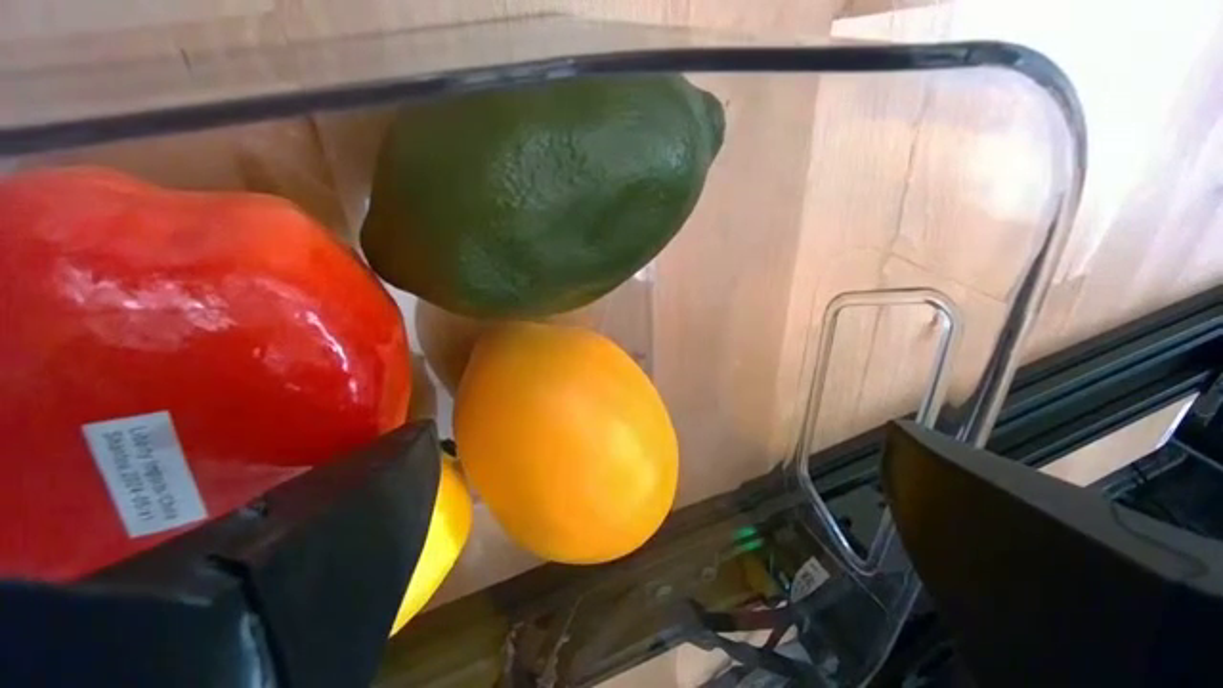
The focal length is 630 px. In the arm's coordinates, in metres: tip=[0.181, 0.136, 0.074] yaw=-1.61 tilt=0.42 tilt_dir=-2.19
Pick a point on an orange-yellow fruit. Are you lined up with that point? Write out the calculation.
Orange-yellow fruit: at (564, 440)
Where the gripper would land: (540, 251)
Offset right in the picture ≈ -0.008 m, ignoring height (the point only appears right of the landing spot because of the viewpoint)
Offset up in the picture ≈ -0.026 m
Picture right, in the arm's axes = (cos(yaw), sin(yaw)) = (cos(-1.61), sin(-1.61)) = (-0.039, -0.999)
Picture up, in the arm's axes = (-sin(yaw), cos(yaw)) = (0.999, -0.039)
Move = offset right * picture right + offset up * picture up = -0.008 * (-0.039, -0.999) + (-0.026) * (0.999, -0.039) = (-0.026, 0.009) m
Goal = tip + move = (0.181, 0.136) + (-0.026, 0.009) = (0.155, 0.145) m
Length of the move = sqrt((-0.026)^2 + 0.009^2) = 0.028 m
Lined up (within 0.02 m)? 0.028 >= 0.02, so no
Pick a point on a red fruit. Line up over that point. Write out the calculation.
Red fruit: at (172, 364)
Where the gripper would land: (540, 251)
Offset right in the picture ≈ -0.071 m
Offset up in the picture ≈ 0.025 m, ignoring height (the point only appears below the landing spot because of the viewpoint)
Picture right, in the arm's axes = (cos(yaw), sin(yaw)) = (cos(-1.61), sin(-1.61)) = (-0.039, -0.999)
Picture up, in the arm's axes = (-sin(yaw), cos(yaw)) = (0.999, -0.039)
Move = offset right * picture right + offset up * picture up = -0.071 * (-0.039, -0.999) + 0.025 * (0.999, -0.039) = (0.028, 0.070) m
Goal = tip + move = (0.181, 0.136) + (0.028, 0.070) = (0.209, 0.206) m
Length of the move = sqrt(0.028^2 + 0.070^2) = 0.075 m
Lined up to begin with (within 0.02 m)? 0.075 >= 0.02, so no
